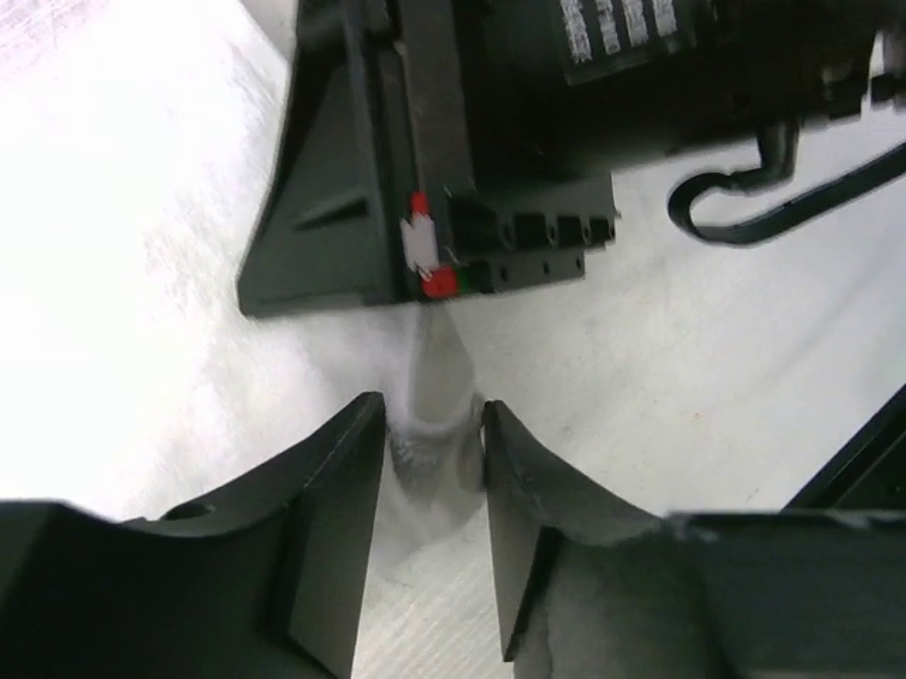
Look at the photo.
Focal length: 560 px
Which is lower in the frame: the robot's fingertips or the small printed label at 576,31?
The robot's fingertips.
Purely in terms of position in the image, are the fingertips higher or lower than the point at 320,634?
Higher.
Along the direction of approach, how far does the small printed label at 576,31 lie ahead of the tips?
1.8 centimeters.
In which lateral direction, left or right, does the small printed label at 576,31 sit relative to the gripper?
Right.
